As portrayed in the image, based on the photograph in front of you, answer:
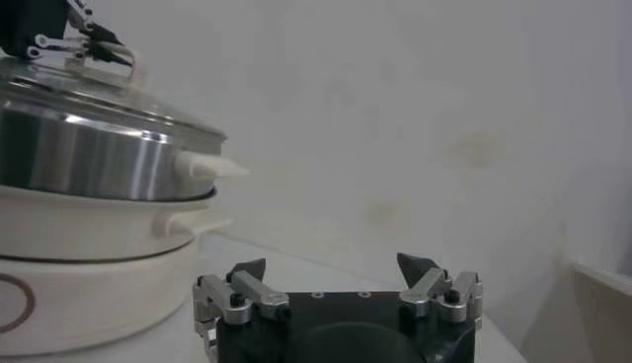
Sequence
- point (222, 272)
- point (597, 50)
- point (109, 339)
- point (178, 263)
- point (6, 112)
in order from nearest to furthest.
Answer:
point (6, 112), point (109, 339), point (178, 263), point (222, 272), point (597, 50)

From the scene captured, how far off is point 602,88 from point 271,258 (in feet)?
2.323

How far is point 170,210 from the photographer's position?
1.025 feet

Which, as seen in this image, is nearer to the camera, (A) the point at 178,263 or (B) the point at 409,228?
(A) the point at 178,263

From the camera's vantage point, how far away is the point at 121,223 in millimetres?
283

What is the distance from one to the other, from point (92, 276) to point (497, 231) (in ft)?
2.181

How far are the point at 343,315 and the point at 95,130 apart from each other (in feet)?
0.782

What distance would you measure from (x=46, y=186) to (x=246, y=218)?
1.526 feet

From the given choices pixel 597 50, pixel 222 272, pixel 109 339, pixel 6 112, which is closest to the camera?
pixel 6 112

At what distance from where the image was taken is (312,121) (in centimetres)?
67.1

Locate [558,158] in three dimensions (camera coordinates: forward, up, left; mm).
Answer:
(622, 56, -464)

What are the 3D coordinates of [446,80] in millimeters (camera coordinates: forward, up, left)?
(632, 209, -250)

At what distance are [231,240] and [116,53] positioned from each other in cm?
42.0

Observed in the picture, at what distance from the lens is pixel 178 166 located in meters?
0.306

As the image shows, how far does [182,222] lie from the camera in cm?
30.8

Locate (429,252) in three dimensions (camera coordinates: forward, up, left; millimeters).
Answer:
(665, -132, -226)

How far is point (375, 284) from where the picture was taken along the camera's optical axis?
2.152 ft

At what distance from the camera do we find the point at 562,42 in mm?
602

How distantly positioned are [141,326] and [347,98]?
1.699ft

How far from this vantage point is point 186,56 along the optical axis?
702 mm

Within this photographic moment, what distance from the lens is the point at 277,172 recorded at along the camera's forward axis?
68.8 cm

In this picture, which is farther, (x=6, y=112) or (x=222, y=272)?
(x=222, y=272)
